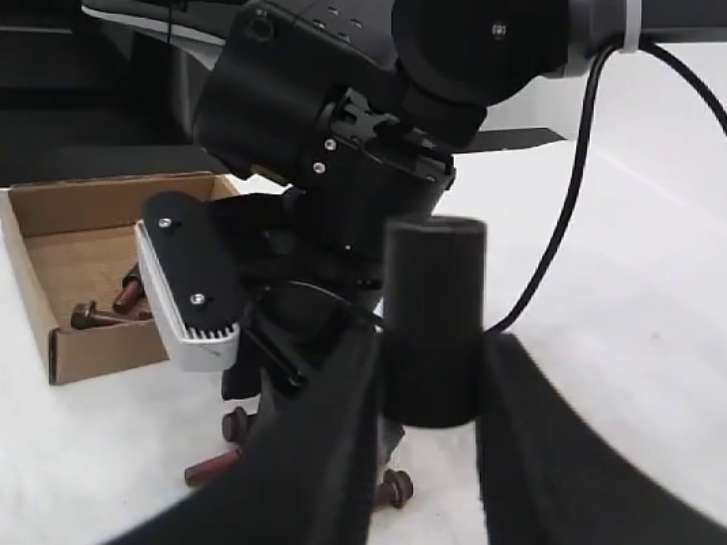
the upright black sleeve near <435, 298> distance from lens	112 millimeters.
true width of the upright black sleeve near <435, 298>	17 millimeters.
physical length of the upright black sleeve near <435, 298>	35 millimeters.
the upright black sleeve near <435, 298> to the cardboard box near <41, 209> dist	447 millimeters.
